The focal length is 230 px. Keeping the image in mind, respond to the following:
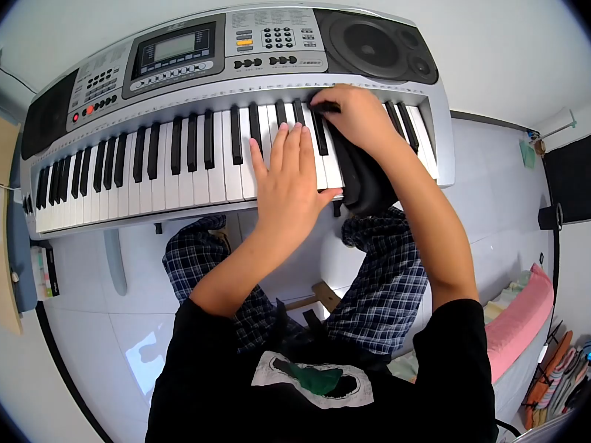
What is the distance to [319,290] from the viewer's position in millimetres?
853

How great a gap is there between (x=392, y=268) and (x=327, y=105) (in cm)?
37.2

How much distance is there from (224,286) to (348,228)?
623mm

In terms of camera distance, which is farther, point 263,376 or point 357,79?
point 357,79

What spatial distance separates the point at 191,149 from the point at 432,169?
0.389 meters

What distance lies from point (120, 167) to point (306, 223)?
0.305 m

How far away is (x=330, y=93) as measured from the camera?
10.14 inches

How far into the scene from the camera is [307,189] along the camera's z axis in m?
0.256

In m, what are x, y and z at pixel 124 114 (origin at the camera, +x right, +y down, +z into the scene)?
(-0.266, -0.164, 0.248)

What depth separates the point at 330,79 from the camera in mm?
282

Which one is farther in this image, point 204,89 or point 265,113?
point 265,113

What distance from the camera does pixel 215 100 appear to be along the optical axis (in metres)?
0.301

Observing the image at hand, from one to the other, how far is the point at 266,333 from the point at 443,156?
50.8cm

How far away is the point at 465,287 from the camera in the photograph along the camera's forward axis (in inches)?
8.91

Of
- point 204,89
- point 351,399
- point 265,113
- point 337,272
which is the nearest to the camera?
point 351,399

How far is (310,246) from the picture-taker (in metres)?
0.941

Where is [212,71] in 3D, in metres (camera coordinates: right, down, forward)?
(-0.119, -0.217, 0.258)

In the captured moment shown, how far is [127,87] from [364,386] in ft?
1.841

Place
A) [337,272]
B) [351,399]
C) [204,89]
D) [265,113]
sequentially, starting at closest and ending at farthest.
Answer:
[351,399] → [204,89] → [265,113] → [337,272]

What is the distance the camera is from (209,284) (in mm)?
307

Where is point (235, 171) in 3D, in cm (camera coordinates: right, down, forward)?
(-8.1, -6.8, 29.6)

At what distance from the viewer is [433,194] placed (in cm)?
24.2

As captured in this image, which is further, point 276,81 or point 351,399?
point 276,81
